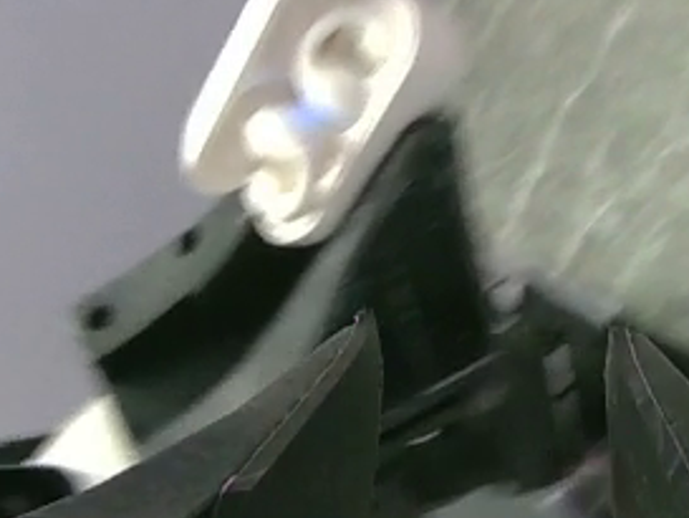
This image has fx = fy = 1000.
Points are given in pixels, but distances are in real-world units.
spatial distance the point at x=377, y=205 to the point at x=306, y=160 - 0.8 inches
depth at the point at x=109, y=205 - 28.8 inches
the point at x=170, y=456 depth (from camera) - 3.9 inches
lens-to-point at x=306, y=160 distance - 9.0 inches
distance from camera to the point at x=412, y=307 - 10.2 inches
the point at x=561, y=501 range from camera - 26.5 inches
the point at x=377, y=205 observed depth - 9.2 inches
